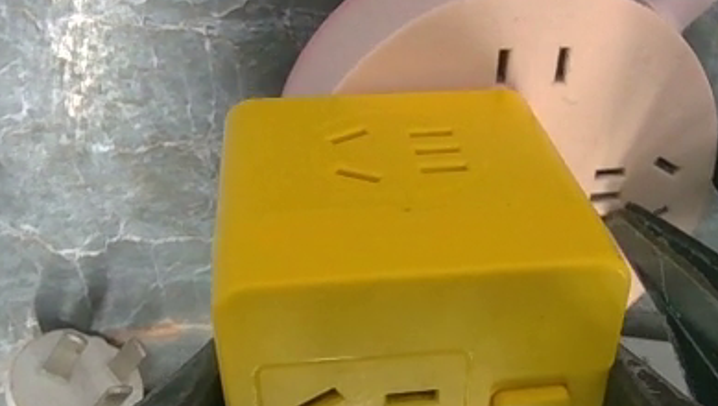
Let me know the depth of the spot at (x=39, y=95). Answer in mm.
Approximately 188 mm.
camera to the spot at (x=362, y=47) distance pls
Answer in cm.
About 15.7 cm from the camera.
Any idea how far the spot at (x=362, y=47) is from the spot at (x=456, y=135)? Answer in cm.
roughly 3.2 cm
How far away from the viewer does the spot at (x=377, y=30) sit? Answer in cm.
15.7 cm from the camera.
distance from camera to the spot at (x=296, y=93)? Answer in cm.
I'd say 17.5 cm.
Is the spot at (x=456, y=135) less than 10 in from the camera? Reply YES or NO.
YES.
